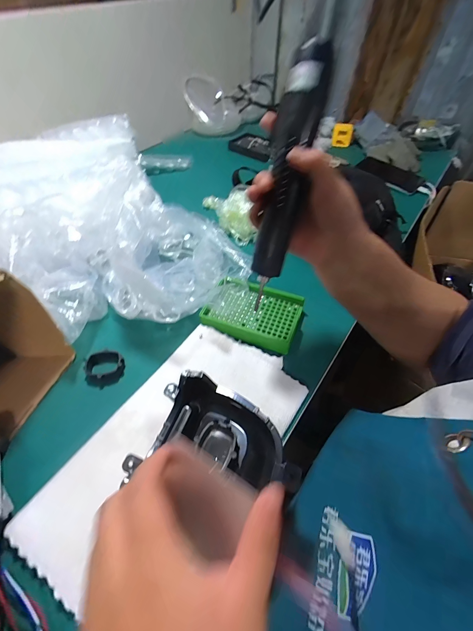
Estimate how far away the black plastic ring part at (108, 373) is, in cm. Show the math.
Edge pixels: (84, 369), (125, 369)
True span across the line of sight ≈ 5.5 cm
Span in the image = 125 − 84 = 41 px
Focal length ≈ 280 px
Distance = focal length × true span ÷ span in the image = 280 × 5.5 ÷ 41 = 37.6 cm
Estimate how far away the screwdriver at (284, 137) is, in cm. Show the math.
Edge pixels: (315, 36), (258, 306)
True span across the line of sight ≈ 26.7 cm
Span in the image = √((315 − 258)² + (306 − 36)²) = 276 px
Distance = focal length × true span ÷ span in the image = 280 × 26.7 ÷ 276 = 27.1 cm
